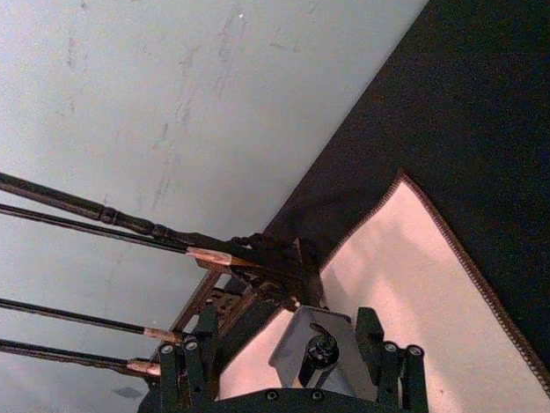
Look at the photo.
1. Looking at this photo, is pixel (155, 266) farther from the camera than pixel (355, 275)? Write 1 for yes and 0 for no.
1
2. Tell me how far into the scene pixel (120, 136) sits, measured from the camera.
0.397 m
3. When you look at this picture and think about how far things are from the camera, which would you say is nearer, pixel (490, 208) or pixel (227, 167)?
pixel (490, 208)
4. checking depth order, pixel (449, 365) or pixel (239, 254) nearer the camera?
pixel (449, 365)
